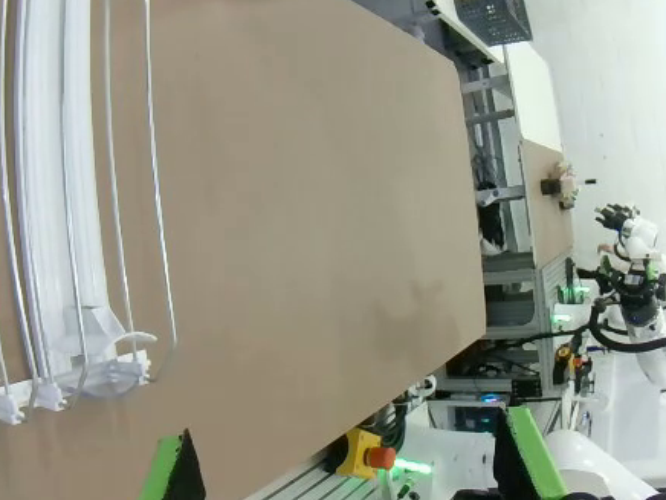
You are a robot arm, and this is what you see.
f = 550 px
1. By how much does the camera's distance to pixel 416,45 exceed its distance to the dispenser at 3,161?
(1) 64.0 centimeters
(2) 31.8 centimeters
(1) 64.0 centimeters
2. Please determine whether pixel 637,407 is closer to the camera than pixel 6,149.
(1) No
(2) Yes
(1) No
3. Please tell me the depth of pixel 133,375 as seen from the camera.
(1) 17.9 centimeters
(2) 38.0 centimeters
(2) 38.0 centimeters
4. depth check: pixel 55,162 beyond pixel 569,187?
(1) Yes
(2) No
(2) No
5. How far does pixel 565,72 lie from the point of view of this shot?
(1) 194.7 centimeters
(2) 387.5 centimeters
(2) 387.5 centimeters
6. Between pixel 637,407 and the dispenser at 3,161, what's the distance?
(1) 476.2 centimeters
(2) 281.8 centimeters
(2) 281.8 centimeters
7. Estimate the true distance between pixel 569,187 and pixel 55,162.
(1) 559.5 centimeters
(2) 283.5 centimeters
(2) 283.5 centimeters
